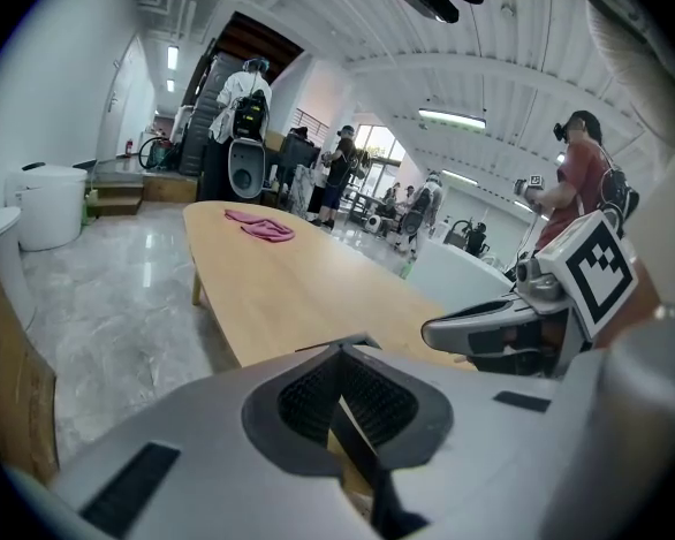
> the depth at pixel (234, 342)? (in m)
0.17
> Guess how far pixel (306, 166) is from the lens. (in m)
2.84
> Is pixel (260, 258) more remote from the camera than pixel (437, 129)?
No.
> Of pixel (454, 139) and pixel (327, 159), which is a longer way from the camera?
pixel (454, 139)
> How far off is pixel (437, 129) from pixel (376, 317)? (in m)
4.72
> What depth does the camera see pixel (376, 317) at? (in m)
0.31
